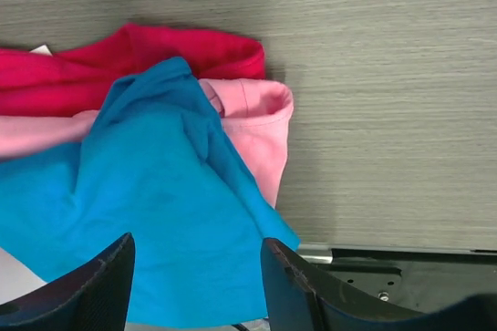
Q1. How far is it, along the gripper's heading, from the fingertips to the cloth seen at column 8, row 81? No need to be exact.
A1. ~154 millimetres

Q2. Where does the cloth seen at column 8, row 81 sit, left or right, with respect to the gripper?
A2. left

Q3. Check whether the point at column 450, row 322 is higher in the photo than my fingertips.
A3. no

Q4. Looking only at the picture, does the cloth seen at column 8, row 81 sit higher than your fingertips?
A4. yes

